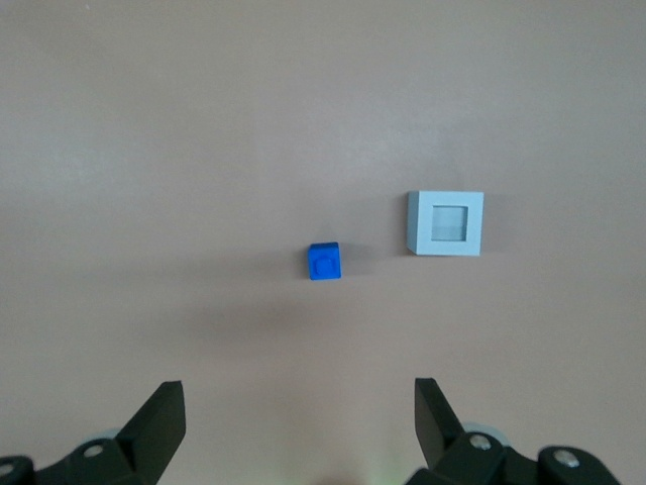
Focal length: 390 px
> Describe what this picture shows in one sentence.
A small dark blue block and a larger pale blue square piece with a recess sit on a plain greyish-beige surface, with two black gripper fingers at the bottom edge.
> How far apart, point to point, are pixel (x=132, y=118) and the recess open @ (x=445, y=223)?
50.9 centimetres
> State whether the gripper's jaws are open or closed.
Open
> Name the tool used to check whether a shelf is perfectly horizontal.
A spirit level
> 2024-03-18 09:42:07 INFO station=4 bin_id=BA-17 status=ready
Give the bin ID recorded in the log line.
BA-17
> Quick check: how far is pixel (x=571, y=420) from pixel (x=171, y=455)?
74.5 centimetres
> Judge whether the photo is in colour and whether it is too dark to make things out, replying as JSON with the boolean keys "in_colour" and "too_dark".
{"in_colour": true, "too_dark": false}
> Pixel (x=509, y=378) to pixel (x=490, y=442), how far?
64.3 centimetres
